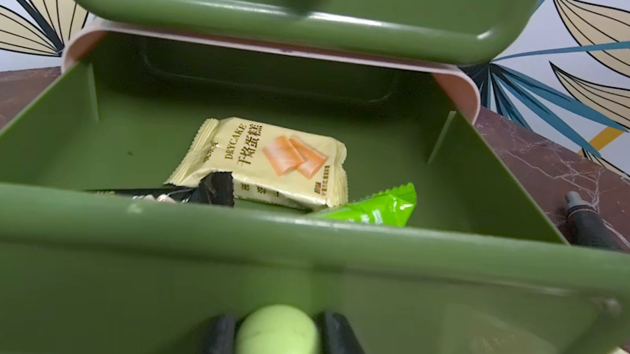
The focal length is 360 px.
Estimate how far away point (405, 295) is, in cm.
8.7
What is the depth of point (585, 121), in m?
0.499
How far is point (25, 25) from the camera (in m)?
0.427
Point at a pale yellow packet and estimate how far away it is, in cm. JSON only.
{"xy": [283, 163], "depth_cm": 18.3}
